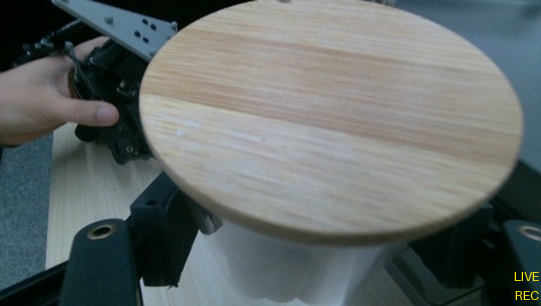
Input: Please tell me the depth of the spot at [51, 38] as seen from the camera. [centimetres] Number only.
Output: 22.4
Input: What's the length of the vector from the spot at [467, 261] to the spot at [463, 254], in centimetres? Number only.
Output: 0.3
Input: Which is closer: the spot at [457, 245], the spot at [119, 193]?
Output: spot at [457, 245]
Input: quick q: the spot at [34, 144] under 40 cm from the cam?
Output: no
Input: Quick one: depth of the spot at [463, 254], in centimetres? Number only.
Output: 6.9
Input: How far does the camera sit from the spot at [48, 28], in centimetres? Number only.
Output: 31.3
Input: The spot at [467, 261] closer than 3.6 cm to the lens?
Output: no
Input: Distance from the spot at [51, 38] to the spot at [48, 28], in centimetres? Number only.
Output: 12.7
